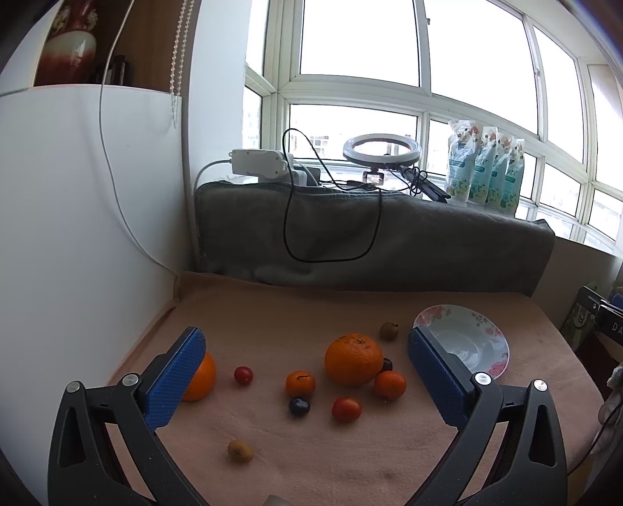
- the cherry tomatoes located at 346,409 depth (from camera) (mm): 223
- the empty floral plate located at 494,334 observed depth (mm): 300
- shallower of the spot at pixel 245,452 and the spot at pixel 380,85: spot at pixel 245,452
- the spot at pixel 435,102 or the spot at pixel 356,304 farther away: spot at pixel 435,102
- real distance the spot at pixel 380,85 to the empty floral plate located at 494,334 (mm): 1084
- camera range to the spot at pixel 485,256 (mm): 390
